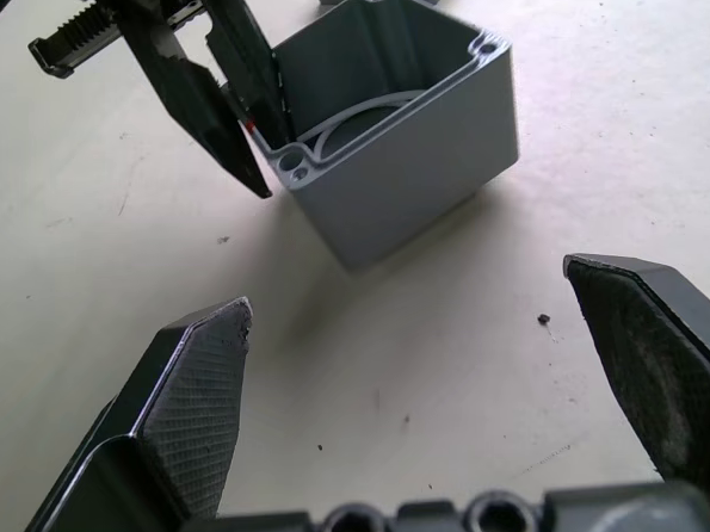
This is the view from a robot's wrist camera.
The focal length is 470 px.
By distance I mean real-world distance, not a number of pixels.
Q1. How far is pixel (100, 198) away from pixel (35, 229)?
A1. Approximately 4.8 cm

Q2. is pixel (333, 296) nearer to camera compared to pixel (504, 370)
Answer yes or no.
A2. No

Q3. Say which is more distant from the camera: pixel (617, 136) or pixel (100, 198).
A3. Pixel (100, 198)

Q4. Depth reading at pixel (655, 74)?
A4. Approximately 17.6 cm

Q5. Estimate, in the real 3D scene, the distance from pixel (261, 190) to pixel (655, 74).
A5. Approximately 15.7 cm

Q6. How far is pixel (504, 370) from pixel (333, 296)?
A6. Approximately 6.5 cm

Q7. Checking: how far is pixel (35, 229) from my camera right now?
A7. Approximately 28.1 cm

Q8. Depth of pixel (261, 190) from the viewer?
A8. Approximately 18.0 cm

